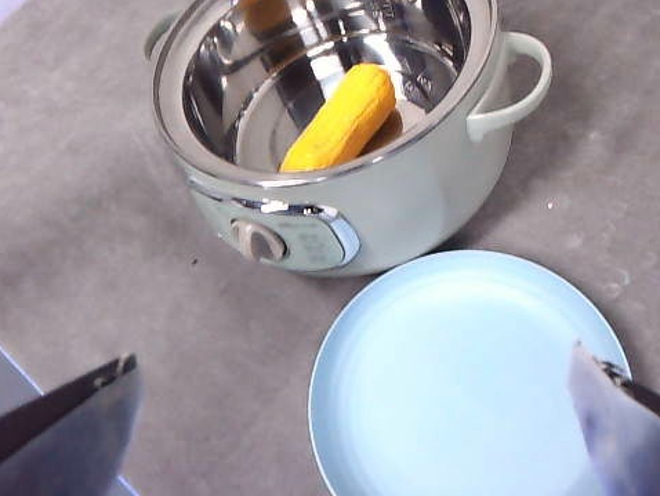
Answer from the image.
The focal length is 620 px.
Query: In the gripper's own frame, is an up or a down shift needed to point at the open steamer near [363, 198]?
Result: The gripper should go down.
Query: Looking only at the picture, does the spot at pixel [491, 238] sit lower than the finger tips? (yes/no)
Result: No.
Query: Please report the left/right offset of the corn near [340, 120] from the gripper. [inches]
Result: My estimate is 0.6 inches to the left.
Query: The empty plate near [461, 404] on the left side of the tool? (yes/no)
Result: No.
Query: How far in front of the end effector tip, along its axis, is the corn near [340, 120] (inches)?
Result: Approx. 13.0 inches.
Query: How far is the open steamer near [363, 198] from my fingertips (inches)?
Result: 9.6 inches in a straight line.
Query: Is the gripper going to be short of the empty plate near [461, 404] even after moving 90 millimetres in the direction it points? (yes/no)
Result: Yes.
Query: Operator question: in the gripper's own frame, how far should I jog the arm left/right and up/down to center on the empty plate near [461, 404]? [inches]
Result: Move the gripper 2.6 inches to the right and 6.5 inches down.
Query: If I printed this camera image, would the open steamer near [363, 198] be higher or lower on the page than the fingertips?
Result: The open steamer near [363, 198] is higher in the camera image.
